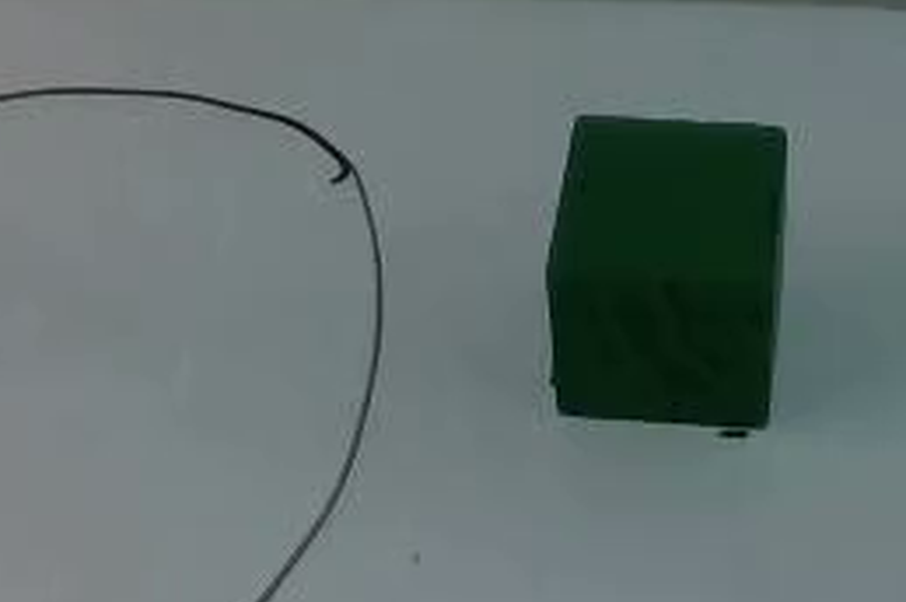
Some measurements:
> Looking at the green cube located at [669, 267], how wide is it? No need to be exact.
5 cm
